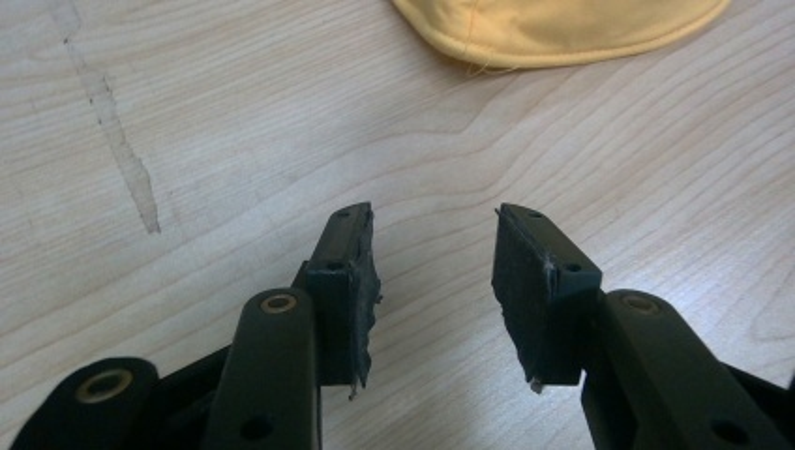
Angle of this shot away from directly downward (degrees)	13 degrees
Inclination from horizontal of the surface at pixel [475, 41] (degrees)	30 degrees
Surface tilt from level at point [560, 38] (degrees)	65 degrees
